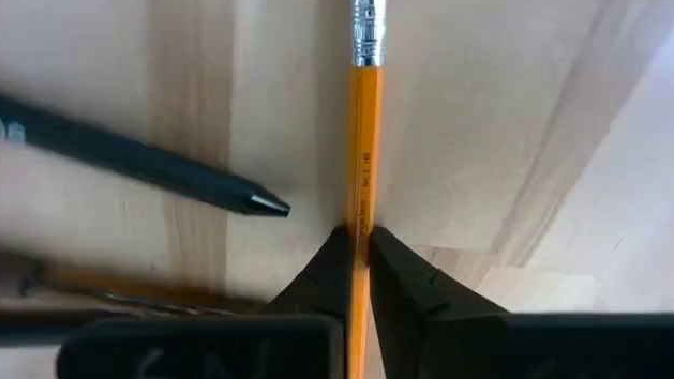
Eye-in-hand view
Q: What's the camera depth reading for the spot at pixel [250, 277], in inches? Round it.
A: 4 inches.
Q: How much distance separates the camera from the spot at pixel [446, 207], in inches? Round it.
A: 4 inches.
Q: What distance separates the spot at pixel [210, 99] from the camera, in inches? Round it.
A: 3 inches.
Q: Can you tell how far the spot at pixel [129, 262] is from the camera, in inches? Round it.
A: 4 inches.
